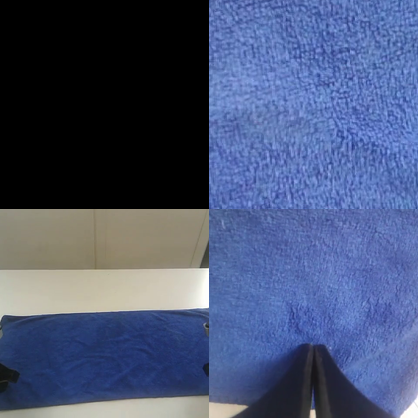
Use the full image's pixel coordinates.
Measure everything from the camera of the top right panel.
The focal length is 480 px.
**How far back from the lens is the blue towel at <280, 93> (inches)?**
Roughly 4.5 in.

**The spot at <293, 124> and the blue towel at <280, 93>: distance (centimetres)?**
Best guess: 0.8 cm.

